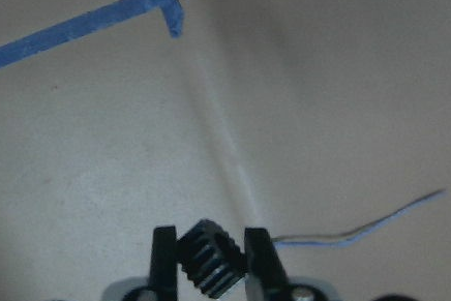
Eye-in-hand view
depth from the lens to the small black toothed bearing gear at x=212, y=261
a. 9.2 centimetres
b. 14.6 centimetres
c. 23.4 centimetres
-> b
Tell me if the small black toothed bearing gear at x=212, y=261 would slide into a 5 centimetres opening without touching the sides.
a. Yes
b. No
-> a
